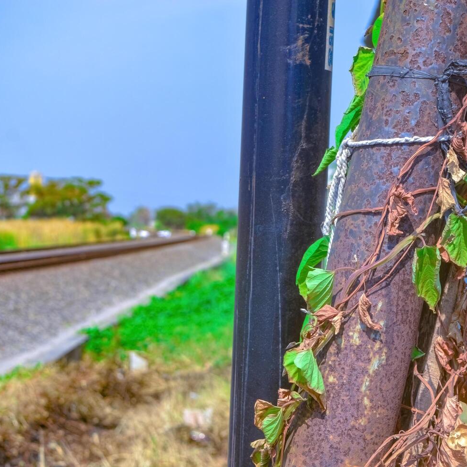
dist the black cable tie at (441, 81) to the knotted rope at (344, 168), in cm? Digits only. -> 11.9
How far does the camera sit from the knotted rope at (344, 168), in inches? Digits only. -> 30.8
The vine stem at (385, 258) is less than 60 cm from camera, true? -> nope
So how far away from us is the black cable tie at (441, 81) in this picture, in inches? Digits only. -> 28.9
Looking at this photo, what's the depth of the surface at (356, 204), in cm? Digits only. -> 75.3
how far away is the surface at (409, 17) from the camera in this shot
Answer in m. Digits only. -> 0.744
